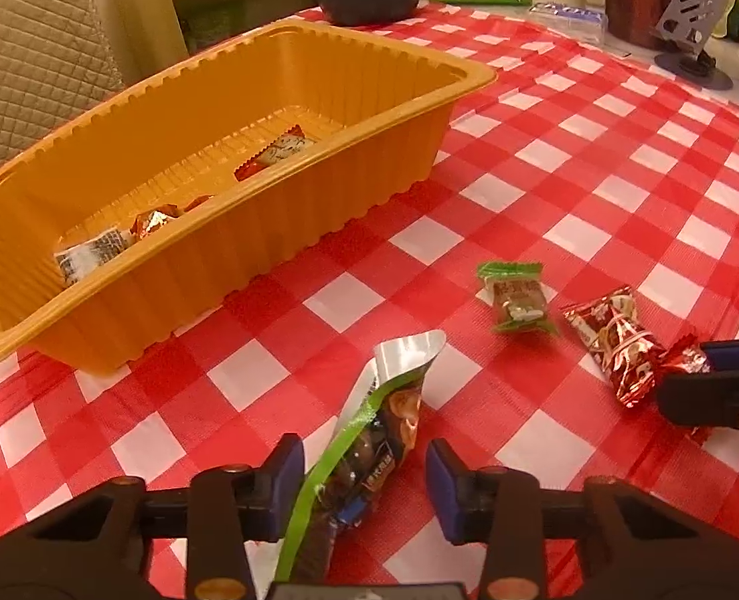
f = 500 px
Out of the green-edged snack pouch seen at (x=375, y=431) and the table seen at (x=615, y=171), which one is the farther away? table
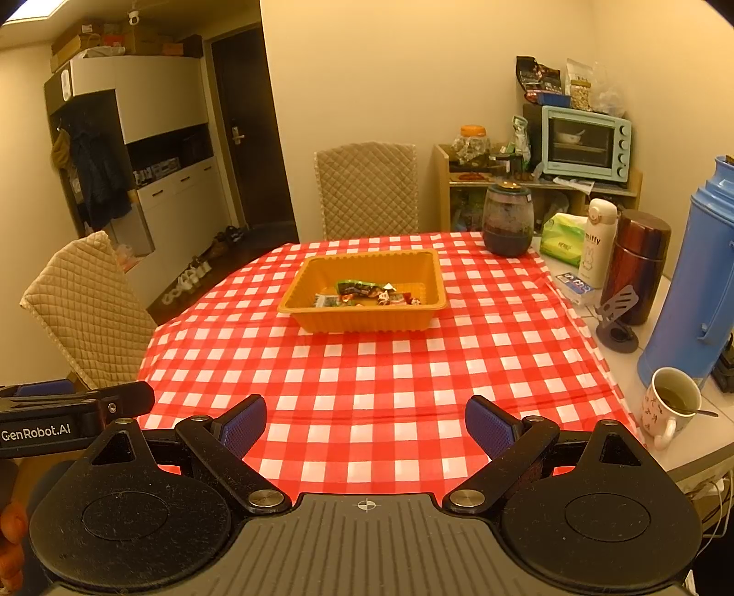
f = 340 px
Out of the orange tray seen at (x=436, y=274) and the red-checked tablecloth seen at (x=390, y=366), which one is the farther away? orange tray
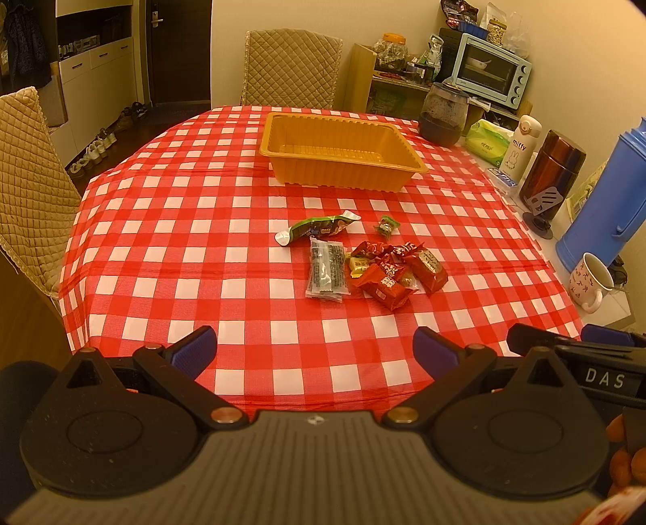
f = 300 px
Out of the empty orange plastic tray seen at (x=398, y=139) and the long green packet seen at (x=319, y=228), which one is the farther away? empty orange plastic tray
